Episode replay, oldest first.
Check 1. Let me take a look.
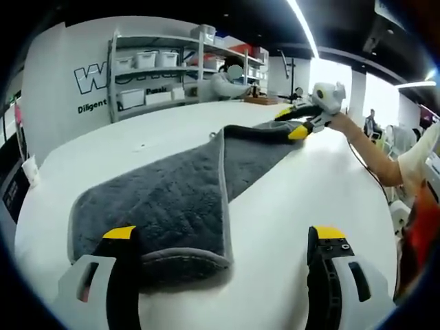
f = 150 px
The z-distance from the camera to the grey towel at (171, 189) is 187 millimetres.
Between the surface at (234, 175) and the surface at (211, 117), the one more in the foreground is the surface at (234, 175).
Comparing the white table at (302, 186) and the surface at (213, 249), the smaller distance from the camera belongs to the surface at (213, 249).
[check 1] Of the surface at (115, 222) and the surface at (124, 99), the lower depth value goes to the surface at (115, 222).
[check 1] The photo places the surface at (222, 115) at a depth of 698 millimetres.
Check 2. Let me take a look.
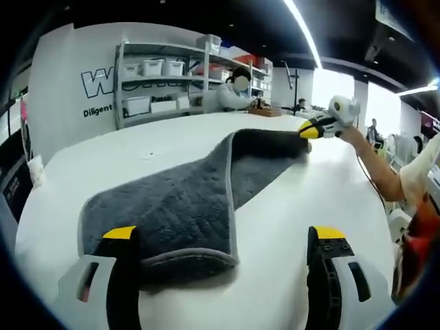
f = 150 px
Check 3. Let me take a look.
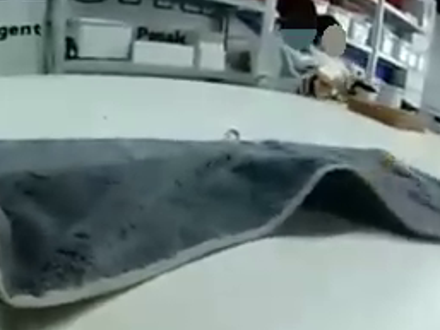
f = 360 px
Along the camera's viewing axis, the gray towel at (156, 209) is 266 millimetres out.
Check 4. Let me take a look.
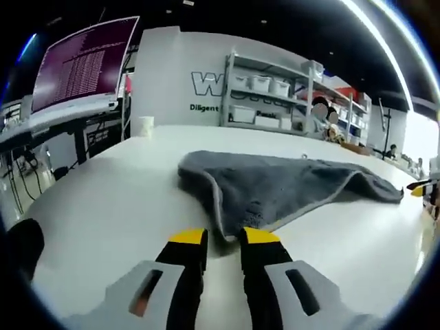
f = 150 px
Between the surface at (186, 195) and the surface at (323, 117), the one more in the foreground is the surface at (186, 195).
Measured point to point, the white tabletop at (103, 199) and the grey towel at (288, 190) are 282 millimetres apart.
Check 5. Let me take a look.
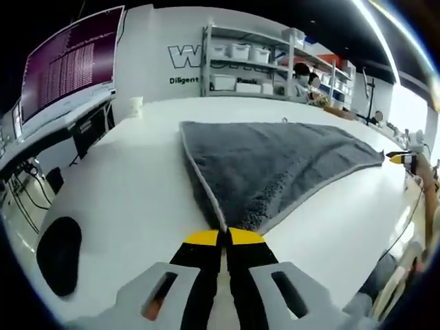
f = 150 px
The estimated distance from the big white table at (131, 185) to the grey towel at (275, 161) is 227 millimetres.
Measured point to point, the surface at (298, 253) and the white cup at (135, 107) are 694 millimetres apart.
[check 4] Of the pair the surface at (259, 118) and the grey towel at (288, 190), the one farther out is the surface at (259, 118).
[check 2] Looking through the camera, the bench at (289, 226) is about 172 millimetres away.
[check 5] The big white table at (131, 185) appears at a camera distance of 179 millimetres.
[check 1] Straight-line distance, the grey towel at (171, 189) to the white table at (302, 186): 208 millimetres.
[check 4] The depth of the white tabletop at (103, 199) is 150 millimetres.
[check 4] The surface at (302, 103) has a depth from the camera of 2131 millimetres.
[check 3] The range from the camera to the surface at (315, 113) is 1066 millimetres.
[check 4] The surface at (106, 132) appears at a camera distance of 1785 millimetres.
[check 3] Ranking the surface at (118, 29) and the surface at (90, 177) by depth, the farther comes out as the surface at (118, 29).
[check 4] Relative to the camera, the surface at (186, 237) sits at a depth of 90 millimetres.
